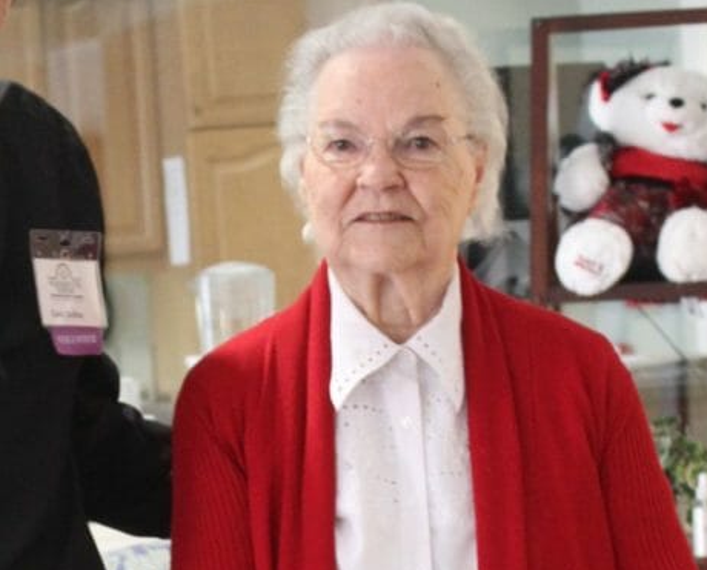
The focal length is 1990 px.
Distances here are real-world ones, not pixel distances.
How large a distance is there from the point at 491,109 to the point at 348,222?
0.20m

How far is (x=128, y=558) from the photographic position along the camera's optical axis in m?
2.35

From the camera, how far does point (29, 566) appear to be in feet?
5.66

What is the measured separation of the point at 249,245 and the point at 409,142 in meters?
1.56

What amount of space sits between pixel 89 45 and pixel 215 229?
0.39m

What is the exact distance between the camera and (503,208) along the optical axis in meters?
3.56

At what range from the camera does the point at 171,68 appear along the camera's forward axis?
348 cm

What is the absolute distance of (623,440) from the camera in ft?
6.56

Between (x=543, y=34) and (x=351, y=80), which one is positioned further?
(x=543, y=34)

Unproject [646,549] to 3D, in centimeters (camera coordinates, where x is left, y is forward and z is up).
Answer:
(-29, 198, -26)

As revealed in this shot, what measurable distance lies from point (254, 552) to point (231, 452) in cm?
10

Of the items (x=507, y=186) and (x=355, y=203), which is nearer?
(x=355, y=203)

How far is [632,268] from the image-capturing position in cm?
315

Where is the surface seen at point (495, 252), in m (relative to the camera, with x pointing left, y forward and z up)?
(-0.25, 3.55, 0.06)

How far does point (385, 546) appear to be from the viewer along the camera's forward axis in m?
1.92

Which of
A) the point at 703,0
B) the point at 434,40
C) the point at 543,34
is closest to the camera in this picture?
the point at 434,40

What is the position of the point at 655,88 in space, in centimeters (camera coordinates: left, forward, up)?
(-48, 320, 31)

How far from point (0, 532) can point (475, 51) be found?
704 millimetres

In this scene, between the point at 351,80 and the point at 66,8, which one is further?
the point at 66,8

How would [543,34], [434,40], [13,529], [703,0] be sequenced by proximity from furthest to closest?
[703,0]
[543,34]
[434,40]
[13,529]

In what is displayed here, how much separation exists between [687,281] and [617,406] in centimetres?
117

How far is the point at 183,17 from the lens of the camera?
11.4ft

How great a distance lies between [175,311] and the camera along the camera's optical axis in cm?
346
